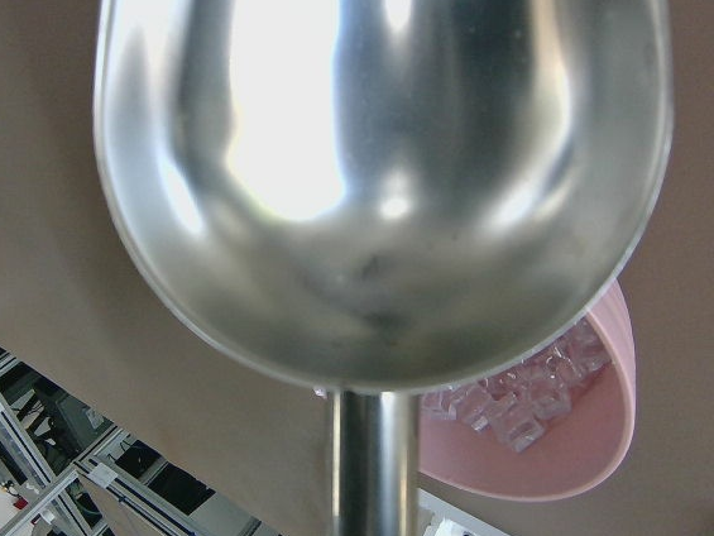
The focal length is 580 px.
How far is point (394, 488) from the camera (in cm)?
11.1
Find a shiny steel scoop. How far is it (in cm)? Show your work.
Location: (381, 168)
Edge pixels: (133, 256), (627, 256)
Apparent size = 627 - 133 = 494 px
Physical size ≈ 11.9 cm
Distance = focal length * physical size / apparent size = 580 * 11.9 / 494 = 14.0 cm
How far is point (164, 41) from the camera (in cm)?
15.2
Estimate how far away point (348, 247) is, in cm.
15.4
